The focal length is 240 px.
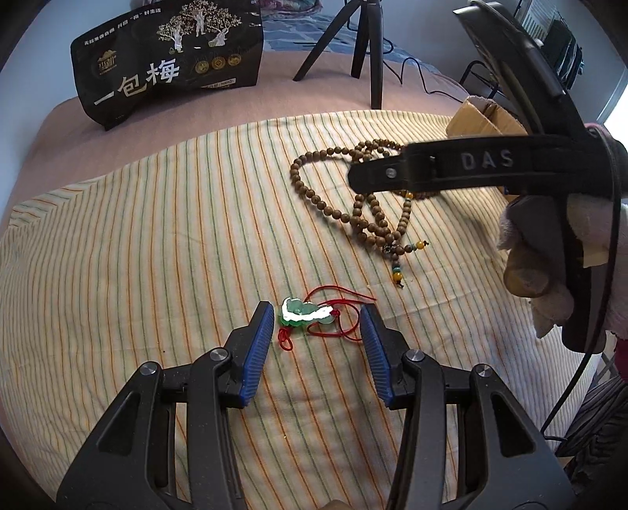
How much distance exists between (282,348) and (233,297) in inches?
1.55

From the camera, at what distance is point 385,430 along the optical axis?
10.7 cm

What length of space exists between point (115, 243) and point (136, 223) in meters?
0.022

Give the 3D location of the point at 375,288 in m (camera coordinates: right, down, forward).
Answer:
(0.038, 0.025, 0.149)

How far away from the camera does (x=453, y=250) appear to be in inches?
6.87

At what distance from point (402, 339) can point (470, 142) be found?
0.083 metres

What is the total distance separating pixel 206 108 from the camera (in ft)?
0.721

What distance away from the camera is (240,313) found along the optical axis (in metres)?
0.128

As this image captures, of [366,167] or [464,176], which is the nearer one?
[464,176]

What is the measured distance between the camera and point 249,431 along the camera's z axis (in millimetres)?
97

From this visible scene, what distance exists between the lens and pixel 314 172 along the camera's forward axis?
0.618 feet

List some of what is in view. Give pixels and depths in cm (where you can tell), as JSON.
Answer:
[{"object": "tripod", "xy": [362, 46], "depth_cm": 26.5}, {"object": "green pendant", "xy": [304, 313], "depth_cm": 13.1}, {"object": "black snack bag", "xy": [169, 63]}, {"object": "striped cloth", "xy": [137, 243], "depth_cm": 13.2}, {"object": "red cord", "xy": [335, 313]}]

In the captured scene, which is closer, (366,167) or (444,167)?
(444,167)

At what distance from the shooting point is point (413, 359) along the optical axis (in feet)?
0.231

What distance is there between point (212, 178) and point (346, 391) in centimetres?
17.2

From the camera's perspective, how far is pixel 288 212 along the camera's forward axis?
6.49 inches

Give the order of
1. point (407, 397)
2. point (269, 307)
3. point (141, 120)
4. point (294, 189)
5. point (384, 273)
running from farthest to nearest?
point (141, 120) > point (294, 189) > point (384, 273) > point (269, 307) > point (407, 397)

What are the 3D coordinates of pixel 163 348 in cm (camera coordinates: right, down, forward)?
(-8.5, 5.7, 10.8)
